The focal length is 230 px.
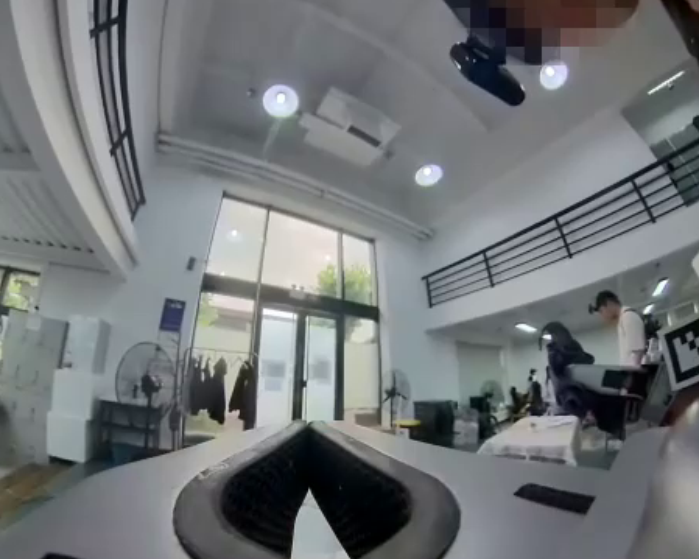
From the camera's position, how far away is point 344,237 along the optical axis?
17.640 feet

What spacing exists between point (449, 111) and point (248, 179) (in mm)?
4219

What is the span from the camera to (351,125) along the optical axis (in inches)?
130.60

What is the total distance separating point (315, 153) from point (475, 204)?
3.728 meters

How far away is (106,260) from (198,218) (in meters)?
1.682

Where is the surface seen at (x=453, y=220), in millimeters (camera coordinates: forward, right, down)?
(5677, 2534, -1445)

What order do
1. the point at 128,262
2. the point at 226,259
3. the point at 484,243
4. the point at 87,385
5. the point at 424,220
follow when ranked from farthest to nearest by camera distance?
1. the point at 424,220
2. the point at 484,243
3. the point at 226,259
4. the point at 128,262
5. the point at 87,385

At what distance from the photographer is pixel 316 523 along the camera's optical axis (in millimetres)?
1309

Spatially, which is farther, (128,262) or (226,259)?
(226,259)

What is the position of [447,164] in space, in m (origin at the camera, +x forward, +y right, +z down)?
(5.369, 2.357, -2.721)

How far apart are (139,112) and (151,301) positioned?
8.541 ft

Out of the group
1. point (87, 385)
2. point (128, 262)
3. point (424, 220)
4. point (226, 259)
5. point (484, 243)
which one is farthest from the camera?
point (424, 220)

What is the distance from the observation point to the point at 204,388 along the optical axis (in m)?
2.424

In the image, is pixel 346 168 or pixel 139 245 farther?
pixel 346 168

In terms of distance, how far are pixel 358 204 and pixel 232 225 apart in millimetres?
2615

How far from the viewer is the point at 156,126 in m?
2.733

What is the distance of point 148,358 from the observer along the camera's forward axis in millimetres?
1997

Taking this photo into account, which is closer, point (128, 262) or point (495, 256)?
point (128, 262)

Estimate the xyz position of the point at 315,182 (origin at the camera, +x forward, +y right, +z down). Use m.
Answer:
(4.433, -0.614, -1.875)

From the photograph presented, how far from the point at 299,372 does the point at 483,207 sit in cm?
511.8

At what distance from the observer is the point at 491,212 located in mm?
4844

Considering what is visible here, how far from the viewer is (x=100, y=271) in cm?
216.5

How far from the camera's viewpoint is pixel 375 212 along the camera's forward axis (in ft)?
17.409
